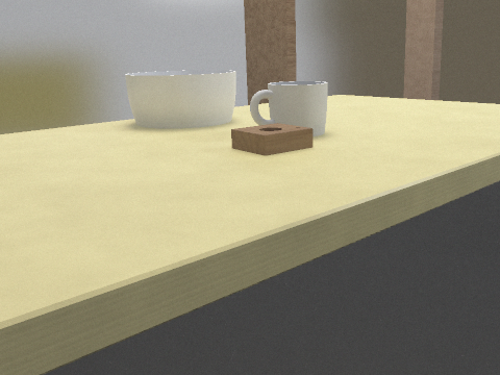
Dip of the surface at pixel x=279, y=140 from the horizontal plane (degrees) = 90
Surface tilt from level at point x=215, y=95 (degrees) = 85
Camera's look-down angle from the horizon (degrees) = 15
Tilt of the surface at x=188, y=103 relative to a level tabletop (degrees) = 82
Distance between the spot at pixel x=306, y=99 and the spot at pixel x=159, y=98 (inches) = 8.3
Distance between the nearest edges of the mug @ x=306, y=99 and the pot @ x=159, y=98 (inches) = 3.8
